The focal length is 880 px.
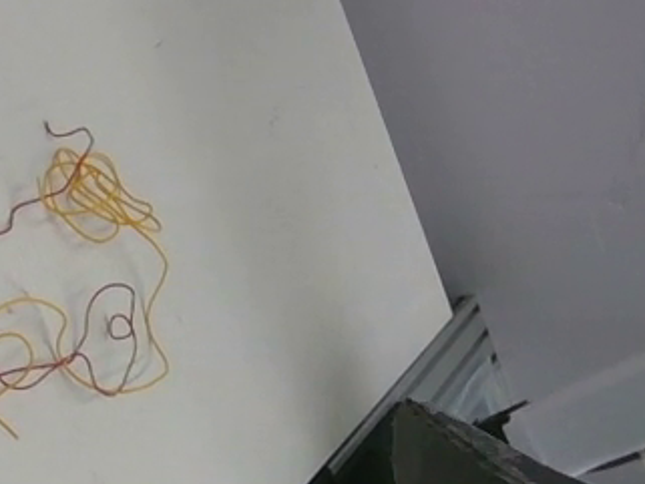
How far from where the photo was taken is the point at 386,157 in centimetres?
86.3

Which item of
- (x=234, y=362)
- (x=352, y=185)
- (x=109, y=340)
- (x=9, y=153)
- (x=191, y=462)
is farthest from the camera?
(x=352, y=185)

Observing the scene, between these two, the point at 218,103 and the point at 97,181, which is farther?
the point at 218,103

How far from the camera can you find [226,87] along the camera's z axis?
0.675 meters

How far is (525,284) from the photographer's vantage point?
3.077 feet

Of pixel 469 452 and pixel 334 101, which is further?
pixel 334 101

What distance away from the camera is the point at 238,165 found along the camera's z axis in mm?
669

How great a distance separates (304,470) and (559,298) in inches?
14.93

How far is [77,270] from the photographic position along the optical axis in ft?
1.681

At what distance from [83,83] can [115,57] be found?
0.128ft

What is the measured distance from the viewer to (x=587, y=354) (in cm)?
94.2

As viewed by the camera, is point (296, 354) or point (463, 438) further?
point (296, 354)

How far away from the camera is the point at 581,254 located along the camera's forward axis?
35.55 inches

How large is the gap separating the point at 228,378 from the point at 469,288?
0.417 m

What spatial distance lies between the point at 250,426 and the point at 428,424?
50.2 cm

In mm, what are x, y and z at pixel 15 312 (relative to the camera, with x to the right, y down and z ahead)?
(-172, 39, 467)

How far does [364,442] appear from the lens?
0.735m

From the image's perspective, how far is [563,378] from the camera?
963mm

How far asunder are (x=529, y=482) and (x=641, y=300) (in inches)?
32.94

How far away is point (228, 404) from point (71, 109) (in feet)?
0.746

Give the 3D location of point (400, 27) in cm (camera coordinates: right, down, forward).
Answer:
(6.8, -20.3, 87.7)

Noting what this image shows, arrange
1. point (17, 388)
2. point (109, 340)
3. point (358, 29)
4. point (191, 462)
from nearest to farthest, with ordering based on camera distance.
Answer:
point (17, 388) < point (109, 340) < point (191, 462) < point (358, 29)

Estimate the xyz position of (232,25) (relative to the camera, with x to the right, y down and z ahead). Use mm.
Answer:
(-74, -169, 697)
